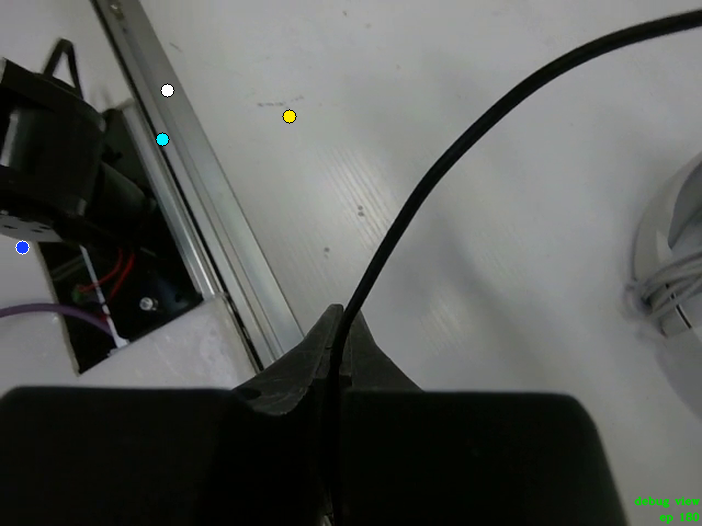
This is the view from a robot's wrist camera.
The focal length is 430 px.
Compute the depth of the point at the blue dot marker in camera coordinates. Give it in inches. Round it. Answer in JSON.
{"answer_in": 14}
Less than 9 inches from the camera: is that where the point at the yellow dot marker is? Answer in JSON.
{"answer": false}
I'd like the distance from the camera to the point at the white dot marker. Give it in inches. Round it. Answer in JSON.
{"answer_in": 15}
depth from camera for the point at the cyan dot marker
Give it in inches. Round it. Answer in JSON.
{"answer_in": 15}
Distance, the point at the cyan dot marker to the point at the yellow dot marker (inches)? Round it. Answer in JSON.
{"answer_in": 5}
